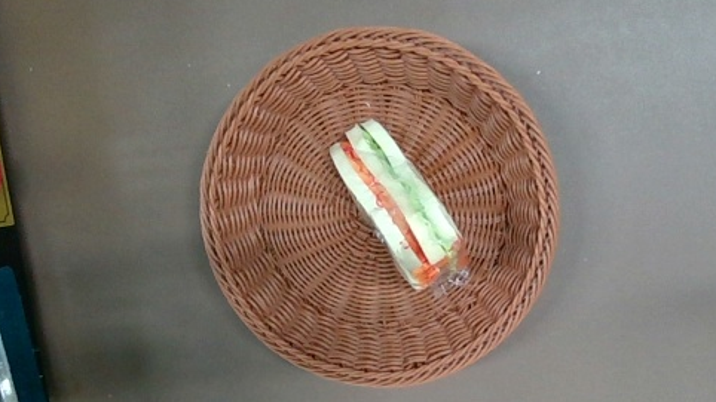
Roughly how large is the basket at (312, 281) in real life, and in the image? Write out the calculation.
True span ~ 29.0 cm
Edges: (379, 28), (379, 384)
Span in pixels = 384 - 28 = 356 px
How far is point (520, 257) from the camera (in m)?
0.48
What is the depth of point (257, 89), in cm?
45.7
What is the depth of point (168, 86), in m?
0.51
